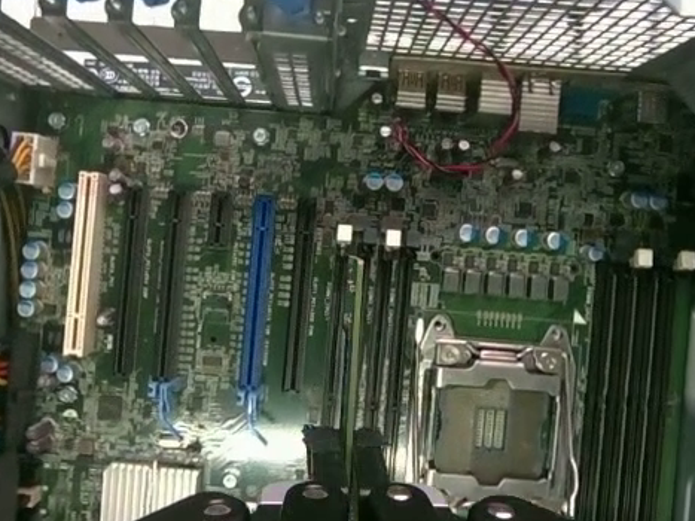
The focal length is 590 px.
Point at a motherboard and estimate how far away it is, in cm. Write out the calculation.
Position in the image: (249, 277)
Opposite edges: (26, 325), (593, 313)
Apparent span = sqrt((593 - 26)^2 + (325 - 313)^2) = 567 px
Real span: about 27.4 cm
Depth = focal length * real span / apparent span = 590 * 27.4 / 567 = 28.5 cm
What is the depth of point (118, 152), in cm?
28.5
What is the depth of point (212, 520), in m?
0.088
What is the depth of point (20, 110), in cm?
28.1
